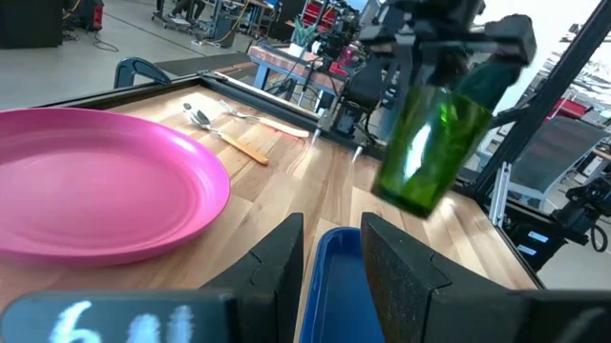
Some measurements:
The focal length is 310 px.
Work out which of the spot at pixel <245, 115> and the spot at pixel <346, 304> is closer to the camera.
[A] the spot at pixel <346, 304> [B] the spot at pixel <245, 115>

A

Which is at a greater distance from the camera, the spot at pixel <81, 114> or the spot at pixel <143, 112>?
[A] the spot at pixel <81, 114> [B] the spot at pixel <143, 112>

B

Estimate the camera's range to the spot at pixel <466, 281>.
[A] 12.4 cm [B] 6.1 cm

B

Distance from camera: which is greater, the spot at pixel <301, 174> or the spot at pixel <193, 32>?
[A] the spot at pixel <193, 32> [B] the spot at pixel <301, 174>

A

